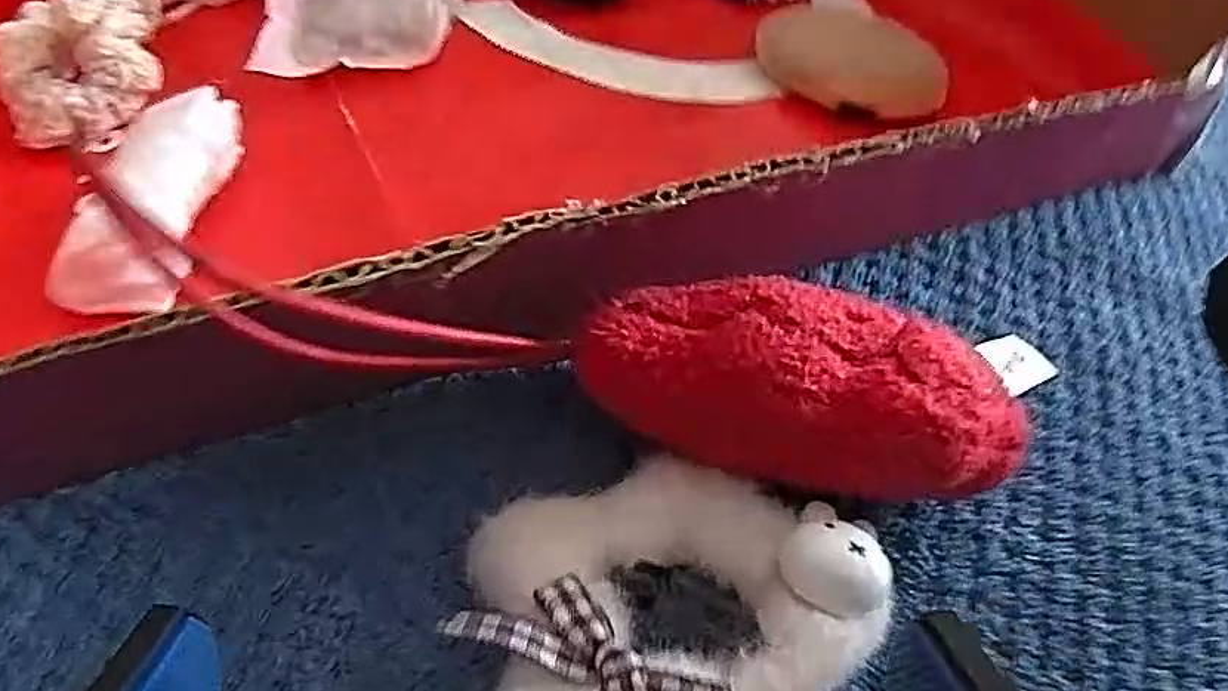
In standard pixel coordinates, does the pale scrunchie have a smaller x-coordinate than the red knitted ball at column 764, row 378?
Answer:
Yes
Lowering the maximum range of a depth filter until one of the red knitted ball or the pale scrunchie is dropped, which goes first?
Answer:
The pale scrunchie
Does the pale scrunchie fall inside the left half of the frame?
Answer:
Yes
